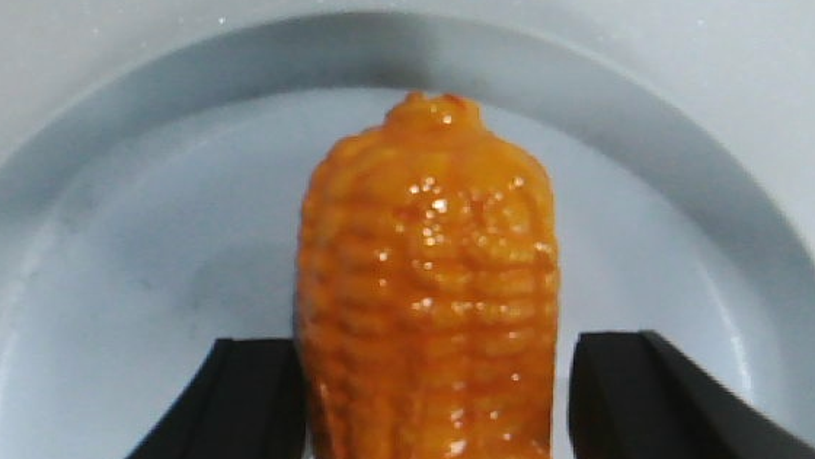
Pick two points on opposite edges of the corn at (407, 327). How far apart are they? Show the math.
Actual size ≈ 4.0 cm
Edges: (299, 327), (555, 327)
Size in the image = 555 - 299 = 256 px
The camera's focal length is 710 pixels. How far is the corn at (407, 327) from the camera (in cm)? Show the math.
Distance from the camera = focal length · actual size / size in the image = 710 · 4.0 / 256 = 11.1 cm
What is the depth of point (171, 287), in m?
0.141
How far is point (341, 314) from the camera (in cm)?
10.6
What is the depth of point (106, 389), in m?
0.142
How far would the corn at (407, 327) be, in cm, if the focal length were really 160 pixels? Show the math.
Distance from the camera = focal length · actual size / size in the image = 160 · 4.0 / 256 = 2.5 cm
